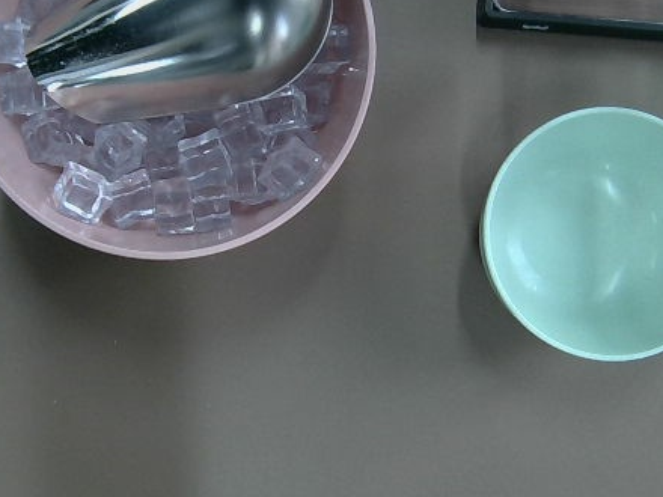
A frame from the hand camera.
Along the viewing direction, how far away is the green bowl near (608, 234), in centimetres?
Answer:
about 42.9 centimetres
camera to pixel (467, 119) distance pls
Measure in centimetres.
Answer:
about 43.4 centimetres
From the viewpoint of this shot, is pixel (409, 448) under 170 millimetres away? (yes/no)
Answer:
no
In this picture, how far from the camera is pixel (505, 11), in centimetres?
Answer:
about 42.8 centimetres
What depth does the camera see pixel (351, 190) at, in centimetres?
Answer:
about 42.3 centimetres
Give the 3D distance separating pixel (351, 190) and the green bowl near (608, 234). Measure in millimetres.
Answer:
about 154 millimetres
